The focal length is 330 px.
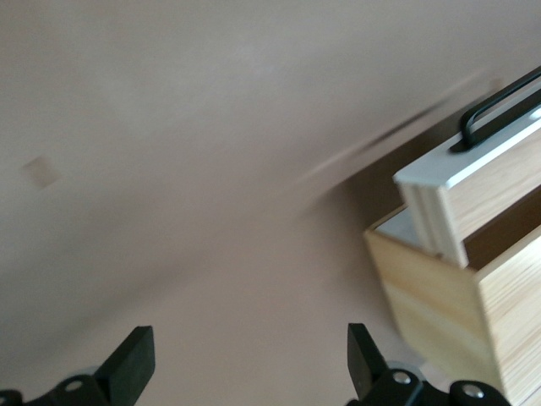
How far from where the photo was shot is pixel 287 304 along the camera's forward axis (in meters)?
0.507

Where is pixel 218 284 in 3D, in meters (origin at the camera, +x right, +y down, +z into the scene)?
(-0.077, 0.110, 0.462)

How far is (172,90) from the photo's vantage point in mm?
391

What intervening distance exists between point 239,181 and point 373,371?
35.1 cm

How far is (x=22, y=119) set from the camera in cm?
34.7

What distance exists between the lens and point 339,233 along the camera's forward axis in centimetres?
51.4

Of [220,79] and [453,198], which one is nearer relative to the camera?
[453,198]

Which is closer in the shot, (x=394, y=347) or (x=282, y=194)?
(x=282, y=194)

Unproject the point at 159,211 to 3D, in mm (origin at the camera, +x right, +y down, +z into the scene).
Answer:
(-144, 7, 414)

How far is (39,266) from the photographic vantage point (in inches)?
14.95

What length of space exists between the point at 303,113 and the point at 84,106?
0.881 ft

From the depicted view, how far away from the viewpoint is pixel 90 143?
373mm

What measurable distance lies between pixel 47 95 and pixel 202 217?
21.9 cm

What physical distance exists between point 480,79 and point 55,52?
0.620 meters

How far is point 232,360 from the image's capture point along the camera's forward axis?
49.3 centimetres

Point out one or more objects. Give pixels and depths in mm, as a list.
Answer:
- drawer (486,182): 375 mm

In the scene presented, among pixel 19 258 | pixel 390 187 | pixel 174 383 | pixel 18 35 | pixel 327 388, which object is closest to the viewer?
pixel 18 35

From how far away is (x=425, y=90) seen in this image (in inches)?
20.30
